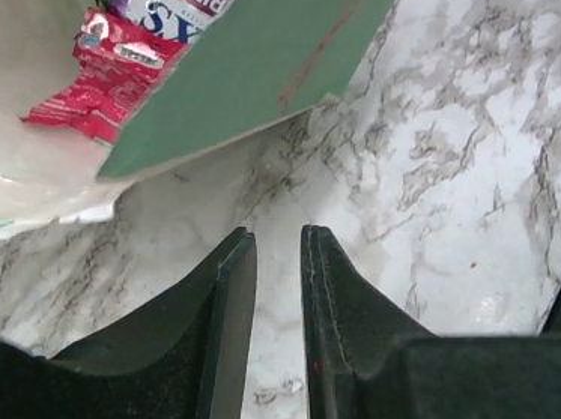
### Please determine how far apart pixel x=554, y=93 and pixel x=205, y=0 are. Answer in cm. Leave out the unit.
28.4

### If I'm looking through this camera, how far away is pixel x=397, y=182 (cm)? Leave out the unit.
40.2

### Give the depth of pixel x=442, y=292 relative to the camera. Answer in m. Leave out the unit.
0.374

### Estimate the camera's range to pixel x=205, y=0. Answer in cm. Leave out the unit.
29.9

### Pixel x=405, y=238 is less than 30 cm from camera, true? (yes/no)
no

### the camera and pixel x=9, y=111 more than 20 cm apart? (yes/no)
yes

